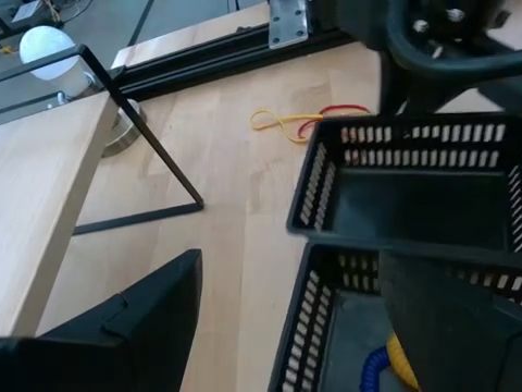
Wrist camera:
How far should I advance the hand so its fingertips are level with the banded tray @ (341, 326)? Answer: 10.4 centimeters
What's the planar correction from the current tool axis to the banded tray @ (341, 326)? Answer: 4.9 centimeters to the right; 11.1 centimeters down
